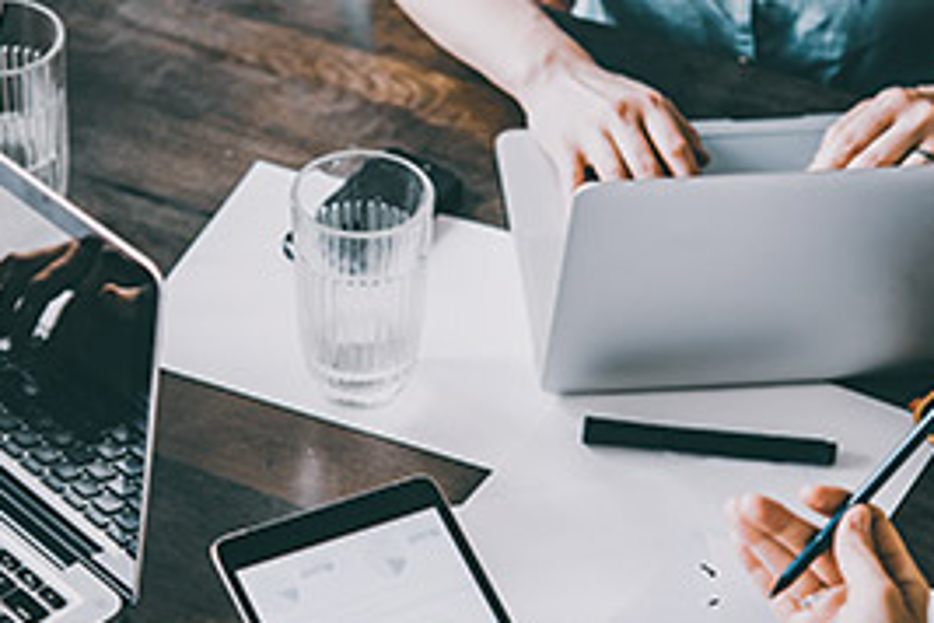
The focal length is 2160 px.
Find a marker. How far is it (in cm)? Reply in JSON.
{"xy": [708, 442], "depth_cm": 114.0}
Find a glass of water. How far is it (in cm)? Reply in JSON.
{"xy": [362, 271], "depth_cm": 114.9}
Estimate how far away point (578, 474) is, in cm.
113.3
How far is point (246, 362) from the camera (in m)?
1.194
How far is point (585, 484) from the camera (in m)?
1.128
